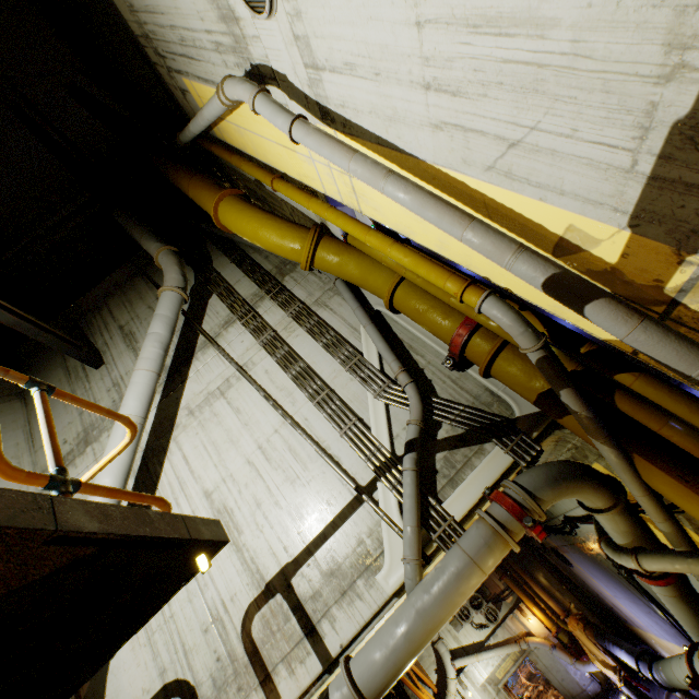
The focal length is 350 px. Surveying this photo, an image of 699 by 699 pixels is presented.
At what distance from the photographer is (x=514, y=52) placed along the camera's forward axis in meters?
2.28

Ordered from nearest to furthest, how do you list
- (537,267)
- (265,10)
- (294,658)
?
(537,267) → (265,10) → (294,658)

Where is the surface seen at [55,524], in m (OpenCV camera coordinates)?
(-1.45, 0.86, 1.72)

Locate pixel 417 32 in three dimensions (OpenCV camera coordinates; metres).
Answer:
(0.53, -2.44, 2.69)

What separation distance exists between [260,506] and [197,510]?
4.26 feet

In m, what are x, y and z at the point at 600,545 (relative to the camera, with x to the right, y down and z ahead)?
(3.94, 3.09, 5.50)

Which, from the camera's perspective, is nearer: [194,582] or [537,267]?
[537,267]

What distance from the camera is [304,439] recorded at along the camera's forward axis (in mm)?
6488

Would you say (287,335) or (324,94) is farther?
(287,335)

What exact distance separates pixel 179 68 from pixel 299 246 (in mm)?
4490

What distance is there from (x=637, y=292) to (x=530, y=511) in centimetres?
302

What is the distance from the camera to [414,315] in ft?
20.7

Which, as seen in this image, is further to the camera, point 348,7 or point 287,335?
point 287,335

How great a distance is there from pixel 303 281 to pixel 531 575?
1922 cm

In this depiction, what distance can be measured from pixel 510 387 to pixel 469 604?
61.0 ft

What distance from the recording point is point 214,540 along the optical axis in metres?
2.76

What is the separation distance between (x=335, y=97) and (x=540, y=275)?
308 cm

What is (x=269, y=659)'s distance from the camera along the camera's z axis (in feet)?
16.3

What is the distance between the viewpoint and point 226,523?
20.1ft

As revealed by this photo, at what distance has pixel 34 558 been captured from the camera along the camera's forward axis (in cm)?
172

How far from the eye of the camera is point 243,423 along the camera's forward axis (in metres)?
7.06

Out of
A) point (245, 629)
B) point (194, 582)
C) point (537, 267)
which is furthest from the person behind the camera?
point (194, 582)

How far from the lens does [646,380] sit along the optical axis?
363cm
